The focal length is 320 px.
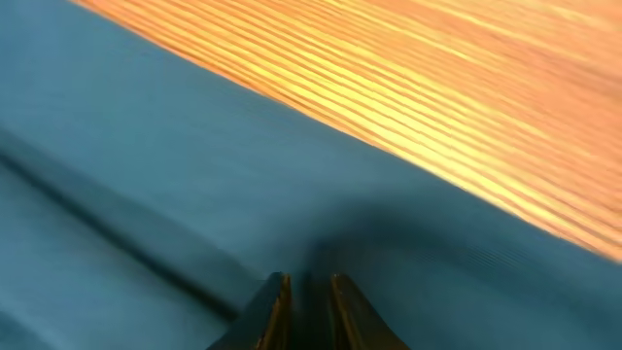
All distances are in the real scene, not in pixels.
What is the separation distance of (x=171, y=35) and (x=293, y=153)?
0.094 m

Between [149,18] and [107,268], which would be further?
[149,18]

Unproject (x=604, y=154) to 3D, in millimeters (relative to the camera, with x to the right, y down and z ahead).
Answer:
(114, -8, 121)

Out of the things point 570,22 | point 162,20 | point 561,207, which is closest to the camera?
point 561,207

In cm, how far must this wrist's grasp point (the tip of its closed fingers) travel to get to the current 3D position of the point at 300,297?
2.1

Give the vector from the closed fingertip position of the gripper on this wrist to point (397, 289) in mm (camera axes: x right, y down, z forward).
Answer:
(31, 6, 16)

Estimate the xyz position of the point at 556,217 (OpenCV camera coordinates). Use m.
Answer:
(0.091, 0.016, 0.114)

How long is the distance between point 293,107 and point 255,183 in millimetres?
38

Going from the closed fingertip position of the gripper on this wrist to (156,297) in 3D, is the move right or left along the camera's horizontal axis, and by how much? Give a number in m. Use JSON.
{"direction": "left", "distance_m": 0.056}

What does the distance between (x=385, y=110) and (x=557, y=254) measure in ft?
0.269

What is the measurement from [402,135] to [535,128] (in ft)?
0.174

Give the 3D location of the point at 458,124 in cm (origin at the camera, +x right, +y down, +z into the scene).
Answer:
(6.2, -2.0, 13.0)

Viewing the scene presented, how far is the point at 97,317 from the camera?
116mm

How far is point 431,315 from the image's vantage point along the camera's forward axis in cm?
10.7

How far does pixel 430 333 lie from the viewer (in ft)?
0.344

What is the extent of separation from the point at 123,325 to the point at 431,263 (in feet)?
0.375

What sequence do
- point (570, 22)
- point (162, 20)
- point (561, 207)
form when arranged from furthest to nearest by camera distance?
1. point (162, 20)
2. point (570, 22)
3. point (561, 207)

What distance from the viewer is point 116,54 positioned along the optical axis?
16.0cm

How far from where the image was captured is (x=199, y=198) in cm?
12.9

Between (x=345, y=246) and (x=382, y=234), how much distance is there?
14 mm

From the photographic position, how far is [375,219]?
0.392 feet

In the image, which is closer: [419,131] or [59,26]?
[419,131]

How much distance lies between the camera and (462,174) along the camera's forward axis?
123 mm

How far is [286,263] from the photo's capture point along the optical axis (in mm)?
117

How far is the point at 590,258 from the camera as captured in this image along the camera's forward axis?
0.357 feet

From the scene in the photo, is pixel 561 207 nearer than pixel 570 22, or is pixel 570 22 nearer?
pixel 561 207

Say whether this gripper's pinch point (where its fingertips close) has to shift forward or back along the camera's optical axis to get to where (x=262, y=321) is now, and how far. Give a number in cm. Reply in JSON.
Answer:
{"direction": "back", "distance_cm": 3.1}
